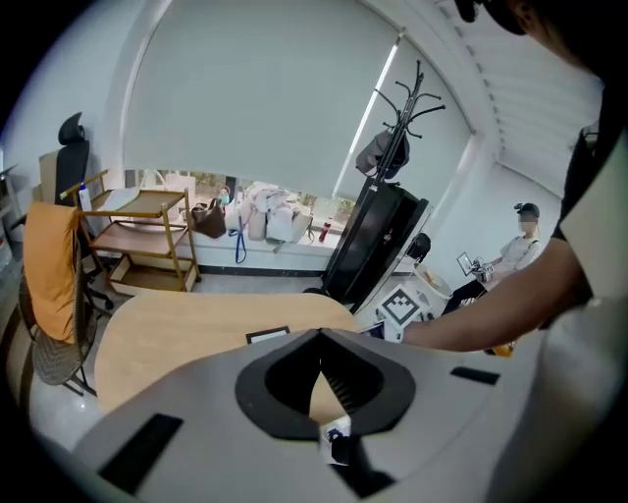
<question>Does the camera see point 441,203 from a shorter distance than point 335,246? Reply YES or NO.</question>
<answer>NO</answer>
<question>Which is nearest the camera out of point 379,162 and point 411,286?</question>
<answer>point 379,162</answer>
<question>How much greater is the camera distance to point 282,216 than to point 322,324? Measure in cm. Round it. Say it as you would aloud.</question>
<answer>forty-five centimetres</answer>
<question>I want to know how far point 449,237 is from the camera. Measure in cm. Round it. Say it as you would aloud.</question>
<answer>one hundred sixty-nine centimetres</answer>
